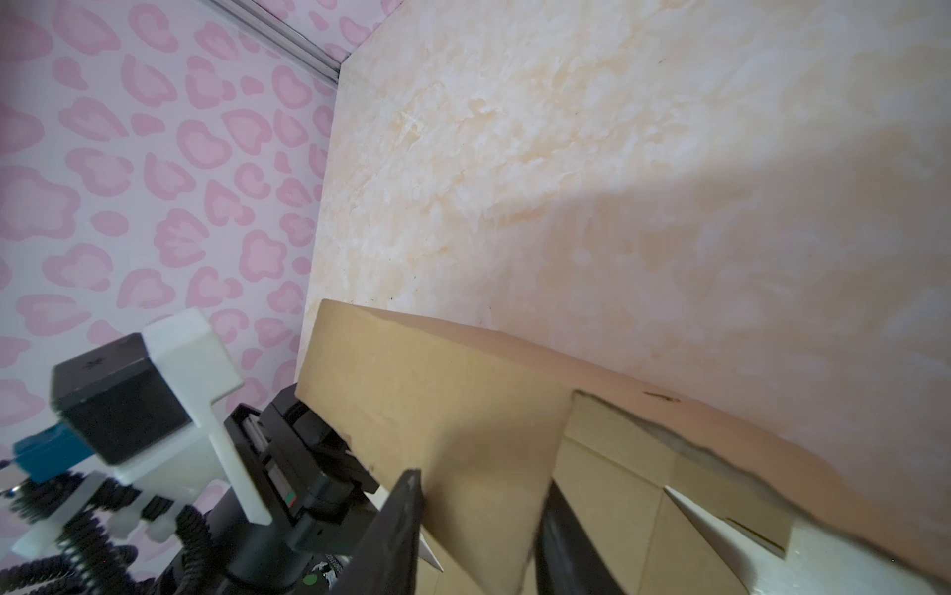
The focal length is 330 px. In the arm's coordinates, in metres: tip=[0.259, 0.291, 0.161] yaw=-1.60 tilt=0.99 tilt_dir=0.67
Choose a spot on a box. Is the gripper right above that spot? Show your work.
Box: at (450, 399)
Going straight down, the gripper lands at: (469, 489)
Gap right in the image ≈ -0.002 m
Gap up in the image ≈ 0.023 m
Image right, in the arm's axes = (cos(yaw), sin(yaw)) = (cos(-1.60), sin(-1.60)) = (-0.029, -1.000)
Image up, in the arm's axes = (-sin(yaw), cos(yaw)) = (1.000, -0.029)
Move = gap right × image right + gap up × image up = -0.002 × (-0.029, -1.000) + 0.023 × (1.000, -0.029) = (0.023, 0.001) m
Target = tip + move = (0.259, 0.291) + (0.023, 0.001) = (0.282, 0.292) m
Length of the move = √(0.023² + 0.001²) = 0.023 m
Lined up (within 0.02 m)? 0.023 ≥ 0.02, so no
